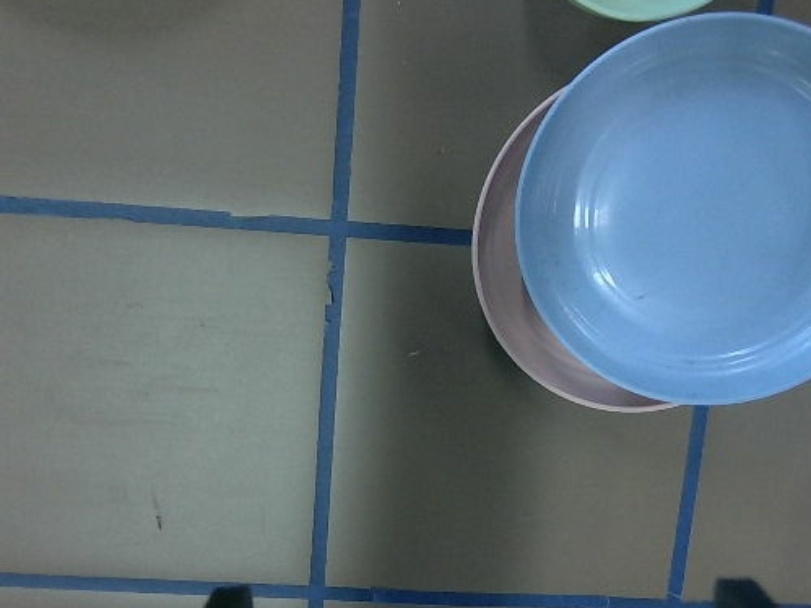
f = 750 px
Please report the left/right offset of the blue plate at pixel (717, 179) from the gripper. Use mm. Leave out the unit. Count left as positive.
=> -139
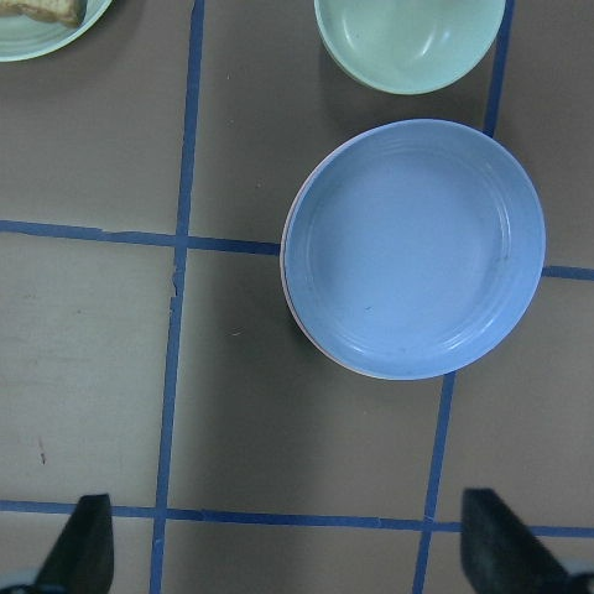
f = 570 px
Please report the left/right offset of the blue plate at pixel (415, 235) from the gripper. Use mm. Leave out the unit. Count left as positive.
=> -132
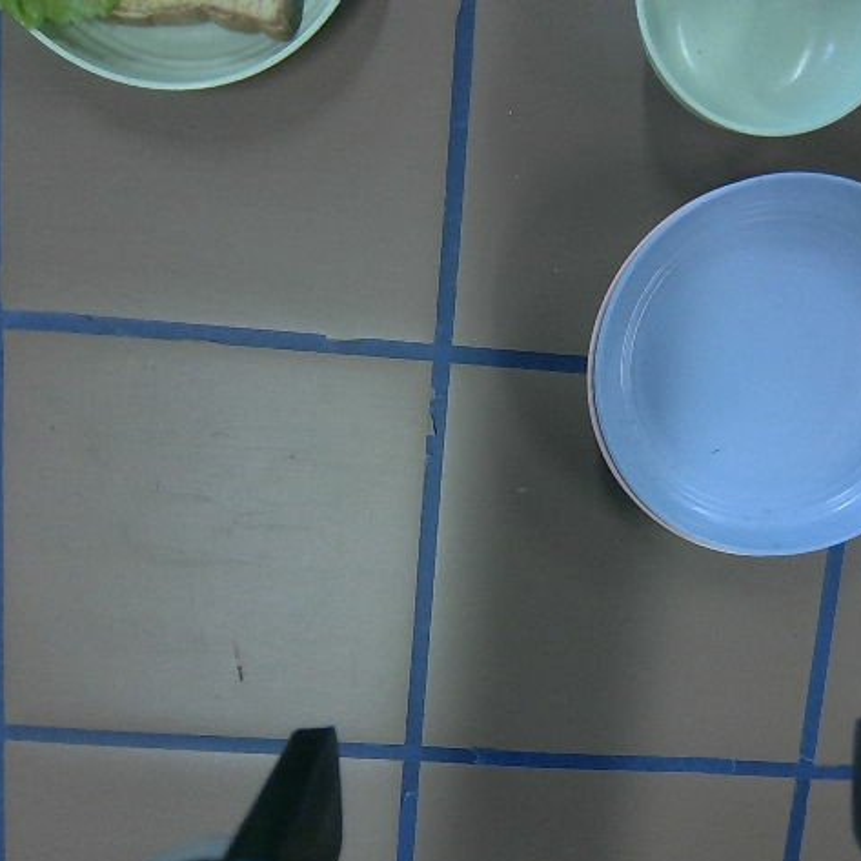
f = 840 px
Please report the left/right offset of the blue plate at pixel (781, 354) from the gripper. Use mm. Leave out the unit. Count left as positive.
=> -131
